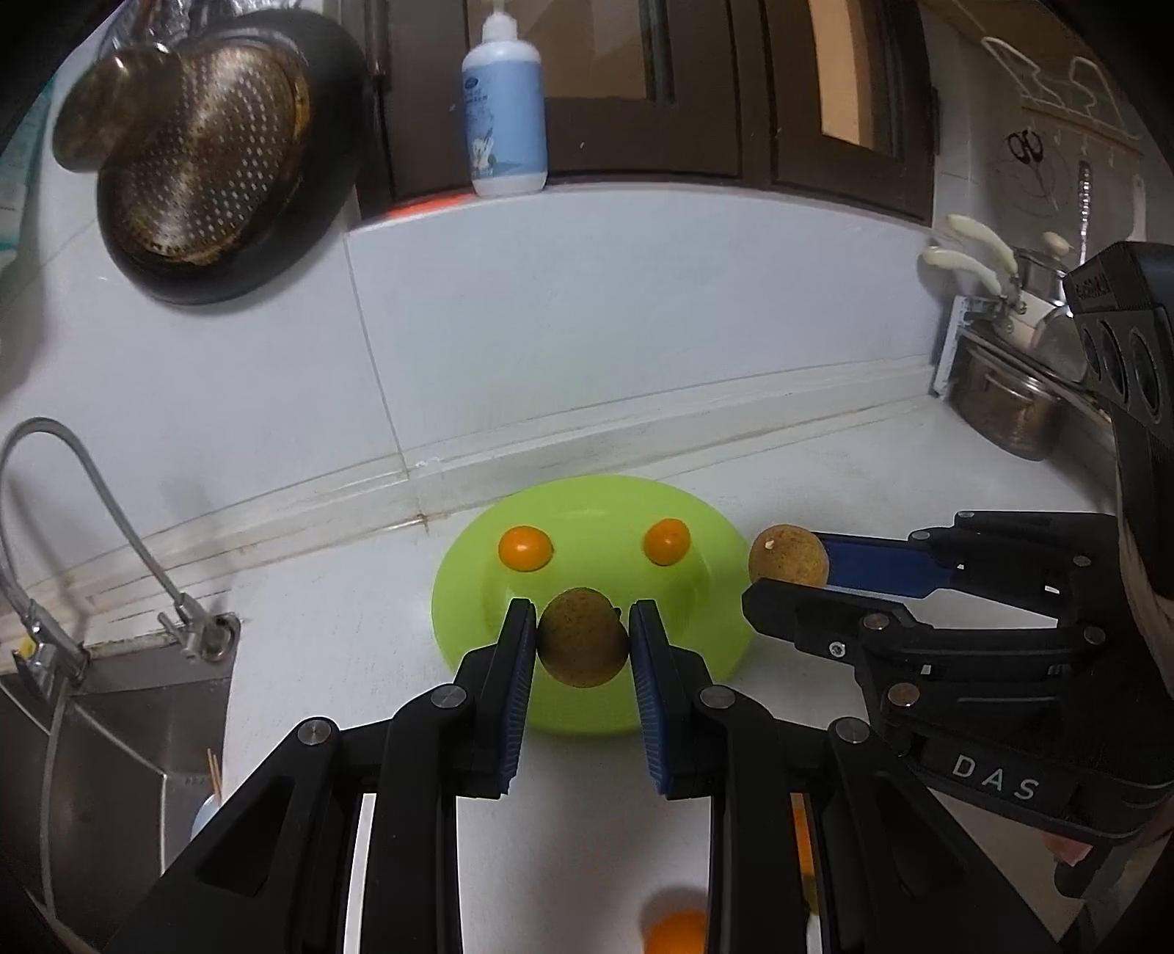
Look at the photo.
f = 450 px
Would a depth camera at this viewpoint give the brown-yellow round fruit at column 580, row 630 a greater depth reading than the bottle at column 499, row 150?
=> No
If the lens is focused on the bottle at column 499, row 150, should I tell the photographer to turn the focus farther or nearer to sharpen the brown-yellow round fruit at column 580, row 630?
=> Nearer
